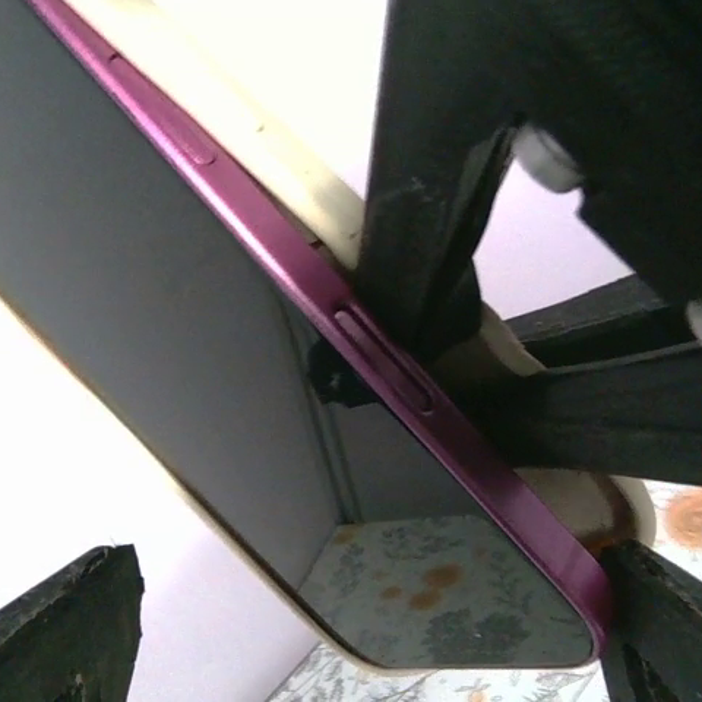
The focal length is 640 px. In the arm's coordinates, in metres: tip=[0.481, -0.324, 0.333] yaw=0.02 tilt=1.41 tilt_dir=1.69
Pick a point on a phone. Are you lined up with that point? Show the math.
Phone: pixel (265, 318)
Spot straight below the gripper: (396, 610)
Error right in the picture ≈ 0.009 m (measured in the arm's xy plane; from this camera angle, the point appears left of the landing spot)
Error up in the picture ≈ 0.012 m
Picture right, in the arm's axes = (cos(yaw), sin(yaw)) = (cos(0.02), sin(0.02)) = (1.000, 0.020)
Picture up, in the arm's axes = (-sin(yaw), cos(yaw)) = (-0.020, 1.000)
Move = error right × picture right + error up × picture up = 0.009 × (1.000, 0.020) + 0.012 × (-0.020, 1.000) = (0.009, 0.012) m
Target = tip + move = (0.481, -0.324) + (0.009, 0.012) = (0.490, -0.312) m
Distance to move = √(0.009² + 0.012²) = 0.015 m
Lined up (within 0.02 m)? 0.015 < 0.02, so yes
